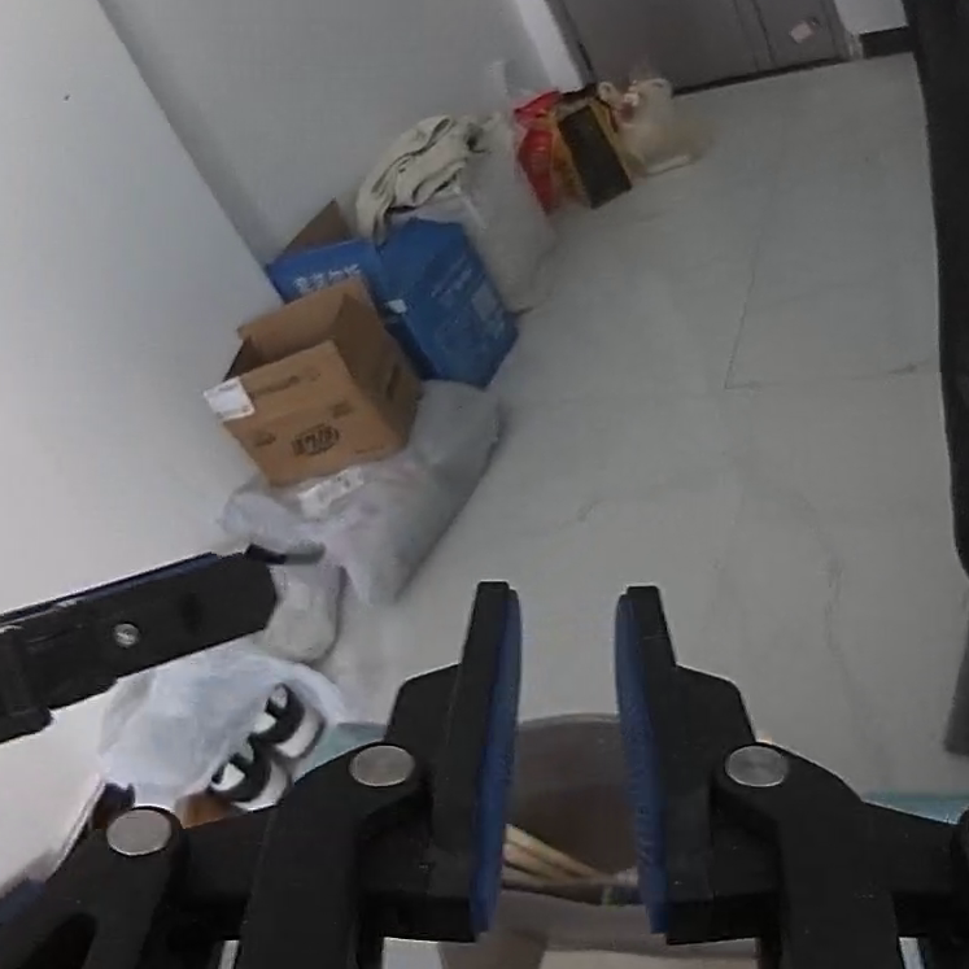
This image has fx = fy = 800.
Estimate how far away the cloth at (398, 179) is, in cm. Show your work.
Actual size: about 29.6 cm
Edge pixels: (353, 212), (479, 121)
Apparent size = sqrt((479 - 353)^2 + (212 - 121)^2) = 155 px
Distance = focal length * actual size / apparent size = 800 * 29.6 / 155 = 152.8 cm
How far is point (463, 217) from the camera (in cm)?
145.4
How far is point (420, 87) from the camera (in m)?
1.818
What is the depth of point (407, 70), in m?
1.783
